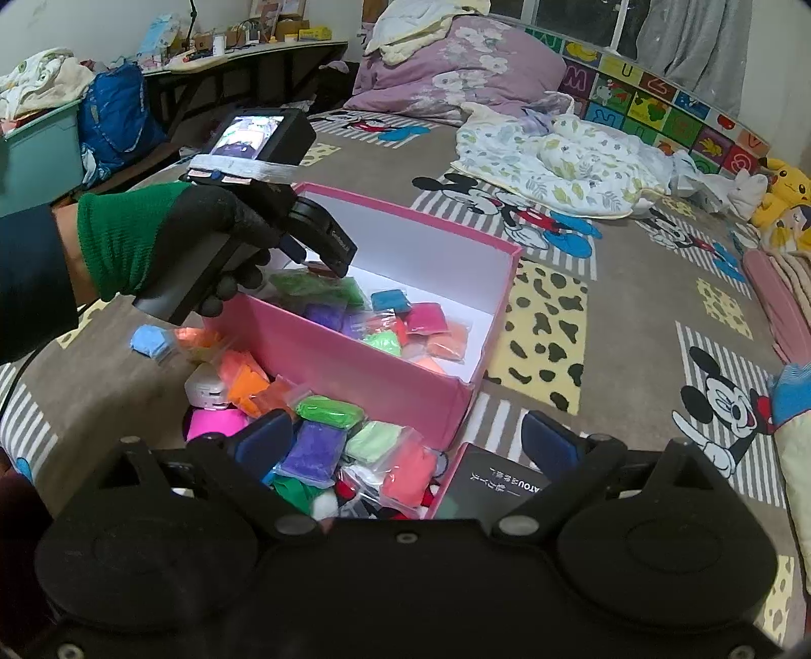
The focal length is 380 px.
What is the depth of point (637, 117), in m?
1.210
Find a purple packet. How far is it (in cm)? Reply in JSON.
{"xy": [309, 451], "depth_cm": 28.4}
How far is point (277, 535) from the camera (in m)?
0.052
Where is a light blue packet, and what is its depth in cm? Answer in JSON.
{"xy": [150, 340], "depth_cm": 34.4}
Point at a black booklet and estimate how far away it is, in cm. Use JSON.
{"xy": [494, 489], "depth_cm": 27.7}
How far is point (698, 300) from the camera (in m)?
0.576
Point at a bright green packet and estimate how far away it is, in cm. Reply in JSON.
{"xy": [330, 410], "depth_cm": 30.2}
